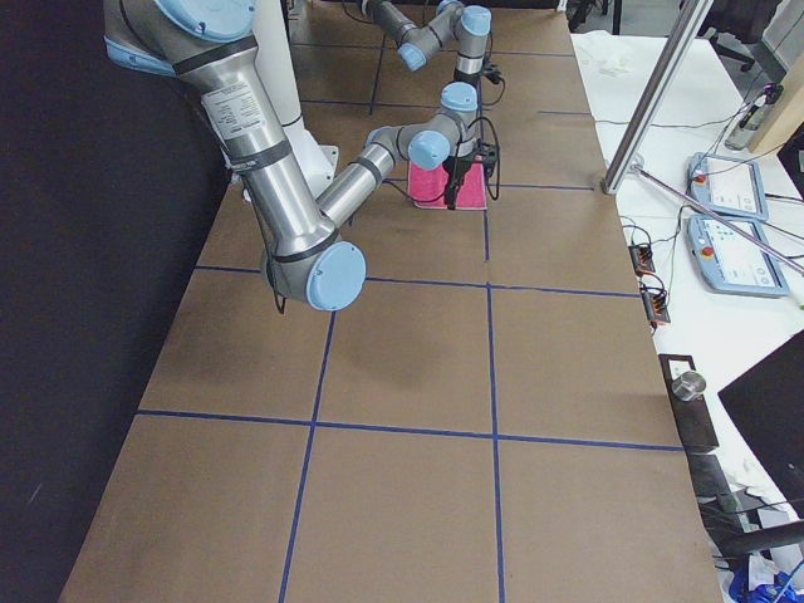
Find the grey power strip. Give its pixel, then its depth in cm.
(741, 133), 168.8 cm
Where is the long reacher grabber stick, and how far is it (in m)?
(760, 245), 1.407 m
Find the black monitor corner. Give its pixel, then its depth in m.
(765, 402), 0.887 m
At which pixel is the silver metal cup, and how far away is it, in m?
(689, 385), 1.094 m
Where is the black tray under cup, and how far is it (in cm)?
(696, 427), 105.8 cm
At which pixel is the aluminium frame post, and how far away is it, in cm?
(686, 23), 102.6 cm
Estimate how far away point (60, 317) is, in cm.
88.9
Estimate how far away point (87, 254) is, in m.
0.946
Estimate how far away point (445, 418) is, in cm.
103.1
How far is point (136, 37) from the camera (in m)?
0.614
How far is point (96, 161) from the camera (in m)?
0.942
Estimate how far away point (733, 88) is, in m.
1.960
